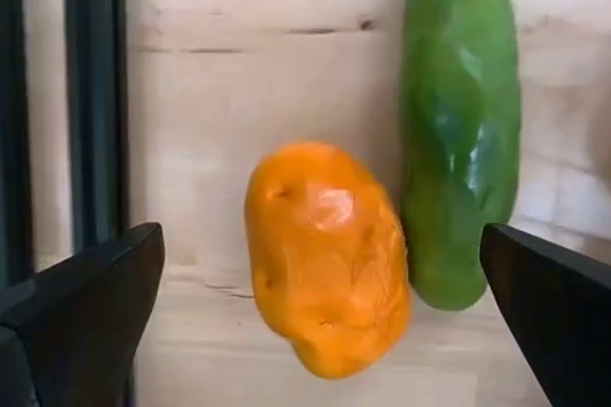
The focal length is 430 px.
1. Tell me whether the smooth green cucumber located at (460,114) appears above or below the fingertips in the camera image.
Above.
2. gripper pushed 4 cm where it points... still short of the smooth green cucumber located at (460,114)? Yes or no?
Yes.
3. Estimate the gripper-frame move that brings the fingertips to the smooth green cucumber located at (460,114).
5.1 cm to the right, 2.2 cm up and 5.3 cm forward.
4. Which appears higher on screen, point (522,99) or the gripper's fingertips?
Point (522,99).
